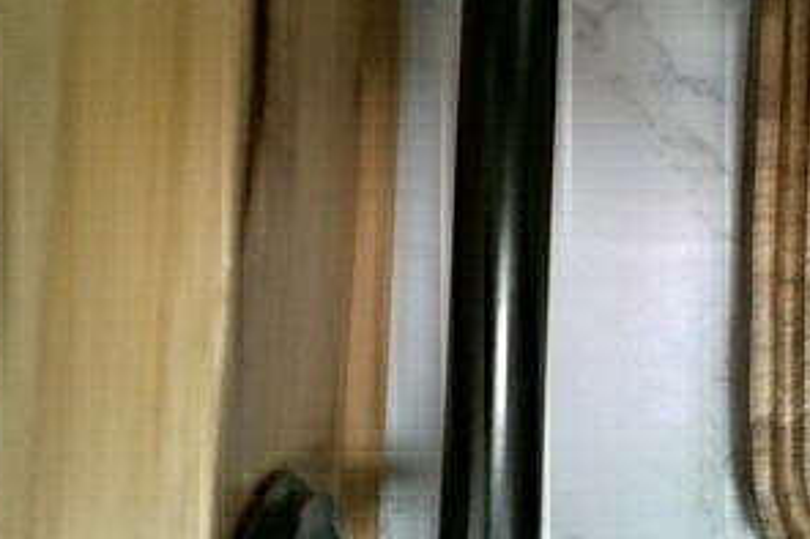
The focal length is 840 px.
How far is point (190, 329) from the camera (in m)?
0.135
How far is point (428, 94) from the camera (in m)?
0.263
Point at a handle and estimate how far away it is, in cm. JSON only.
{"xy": [504, 222], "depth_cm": 17.3}
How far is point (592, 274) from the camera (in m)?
0.260
